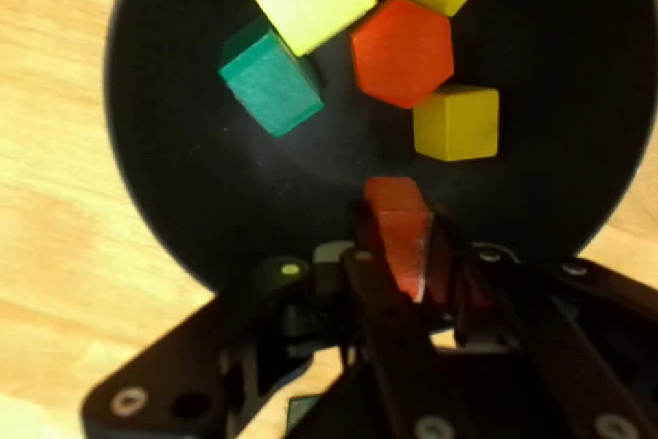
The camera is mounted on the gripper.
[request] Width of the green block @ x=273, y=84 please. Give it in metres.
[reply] 0.033 metres
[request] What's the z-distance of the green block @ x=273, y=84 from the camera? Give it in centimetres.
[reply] 18.0 centimetres
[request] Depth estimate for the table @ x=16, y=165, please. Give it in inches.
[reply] 9.4 inches
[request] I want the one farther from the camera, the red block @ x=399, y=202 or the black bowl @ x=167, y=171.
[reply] The black bowl
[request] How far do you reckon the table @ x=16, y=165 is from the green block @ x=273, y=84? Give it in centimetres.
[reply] 14.2 centimetres
